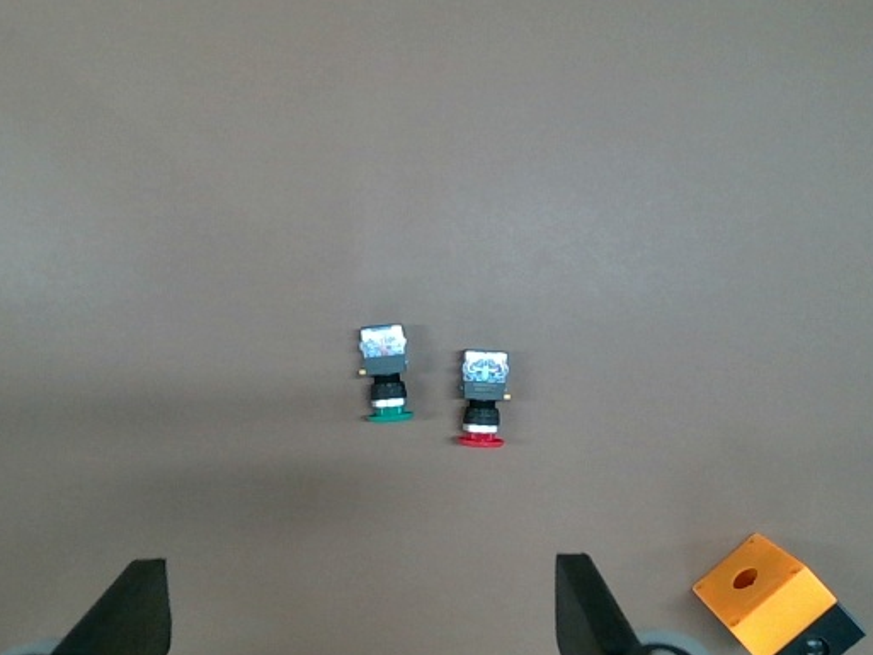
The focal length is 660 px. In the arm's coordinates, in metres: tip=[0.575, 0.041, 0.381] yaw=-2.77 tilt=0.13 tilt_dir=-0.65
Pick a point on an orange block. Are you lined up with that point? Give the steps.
Orange block: pixel (763, 596)
Where the gripper would land: (419, 394)
Gap right in the image: about 0.250 m
Gap up in the image: about -0.141 m
Image right, in the arm's axes = (cos(yaw), sin(yaw)) = (cos(-2.77), sin(-2.77)) = (-0.932, -0.363)
Image up, in the arm's axes = (-sin(yaw), cos(yaw)) = (0.363, -0.932)
Move = gap right * image right + gap up * image up = 0.250 * (-0.932, -0.363) + (-0.141) * (0.363, -0.932) = (-0.284, 0.041) m
Goal = tip + move = (0.575, 0.041) + (-0.284, 0.041) = (0.291, 0.082) m
Length of the move = sqrt((-0.284)^2 + 0.041^2) = 0.287 m
Lined up (within 0.02 m)? 0.287 >= 0.02, so no
